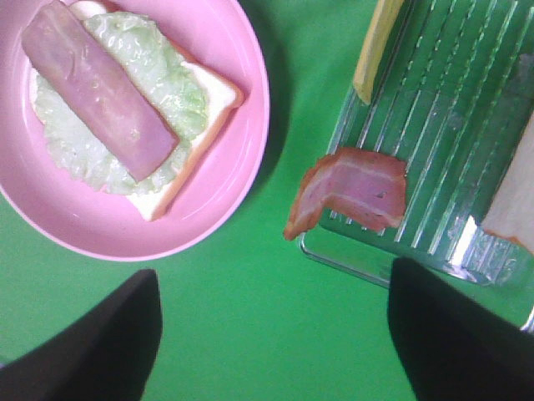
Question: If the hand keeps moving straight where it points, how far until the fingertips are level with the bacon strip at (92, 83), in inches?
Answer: 6.9 inches

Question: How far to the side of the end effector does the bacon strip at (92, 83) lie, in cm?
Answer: 10.8 centimeters left

